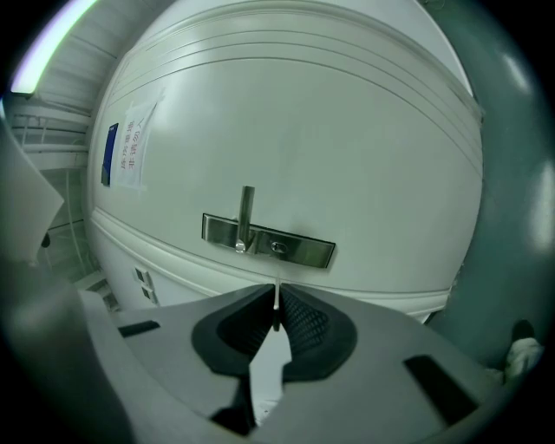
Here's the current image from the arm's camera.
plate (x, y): x=298, y=248
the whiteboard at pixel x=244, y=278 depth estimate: Not found
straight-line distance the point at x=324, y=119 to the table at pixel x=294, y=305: Table not found
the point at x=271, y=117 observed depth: 0.242 meters
